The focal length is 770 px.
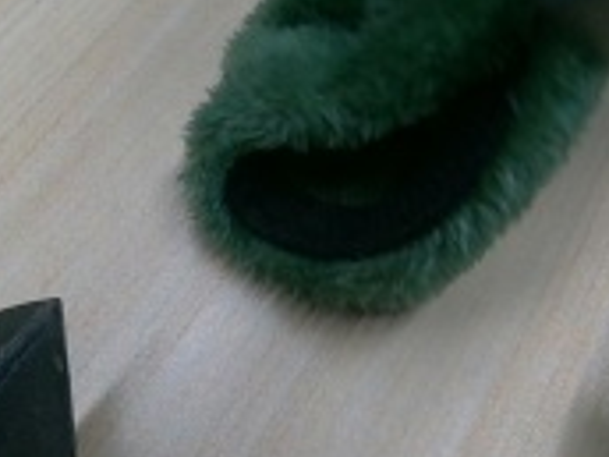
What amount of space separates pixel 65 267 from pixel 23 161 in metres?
0.023

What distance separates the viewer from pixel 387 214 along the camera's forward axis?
0.351 feet

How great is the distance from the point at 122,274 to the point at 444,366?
0.050 m

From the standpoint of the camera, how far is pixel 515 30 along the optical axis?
9.1 centimetres

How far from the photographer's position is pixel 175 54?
14.1cm

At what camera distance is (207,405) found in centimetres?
10.5

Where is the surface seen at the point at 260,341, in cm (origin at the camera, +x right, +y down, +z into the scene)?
(-0.6, 1.6, 11.0)

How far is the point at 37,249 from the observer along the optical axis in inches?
4.68

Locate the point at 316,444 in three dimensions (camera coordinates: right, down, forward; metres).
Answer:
(0.002, 0.029, 0.102)

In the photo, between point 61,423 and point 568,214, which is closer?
point 61,423

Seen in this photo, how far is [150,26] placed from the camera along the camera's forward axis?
0.145m

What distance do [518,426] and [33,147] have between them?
89 millimetres

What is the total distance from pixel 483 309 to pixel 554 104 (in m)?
0.034

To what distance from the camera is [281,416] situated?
0.342ft

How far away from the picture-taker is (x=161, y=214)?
12.3 cm

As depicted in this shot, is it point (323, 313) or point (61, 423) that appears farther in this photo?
point (323, 313)

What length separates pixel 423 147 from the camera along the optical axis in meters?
0.107

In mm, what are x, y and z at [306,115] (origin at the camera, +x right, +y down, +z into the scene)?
(0, -15, 102)

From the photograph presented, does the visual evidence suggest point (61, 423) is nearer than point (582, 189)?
Yes

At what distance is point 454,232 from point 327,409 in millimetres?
30

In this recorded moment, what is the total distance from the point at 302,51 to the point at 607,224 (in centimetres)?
5.5
